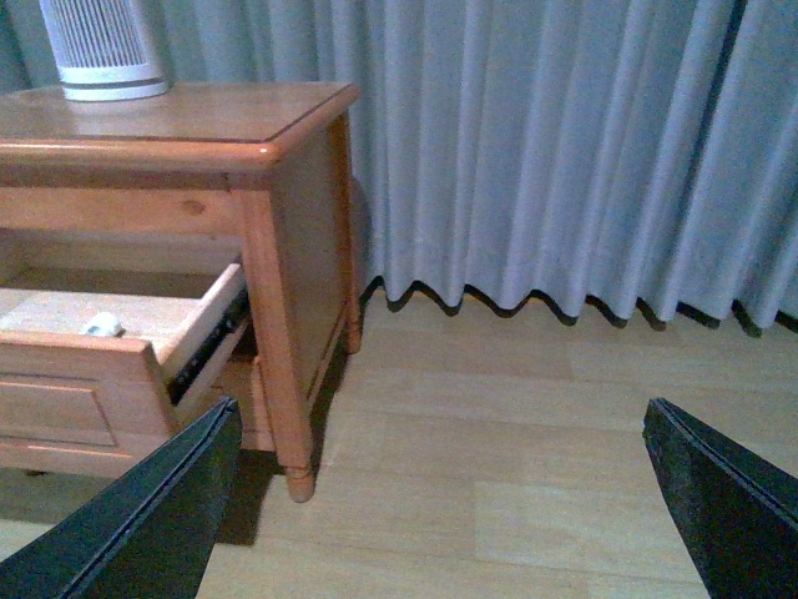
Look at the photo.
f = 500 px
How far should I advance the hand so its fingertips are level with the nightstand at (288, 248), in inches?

15.8 in.

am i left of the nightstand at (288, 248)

no

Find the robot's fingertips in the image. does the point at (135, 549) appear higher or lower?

Lower.

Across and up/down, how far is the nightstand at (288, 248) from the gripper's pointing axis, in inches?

4.9 in to the left, 5.5 in down.

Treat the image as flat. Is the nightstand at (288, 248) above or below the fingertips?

Above.

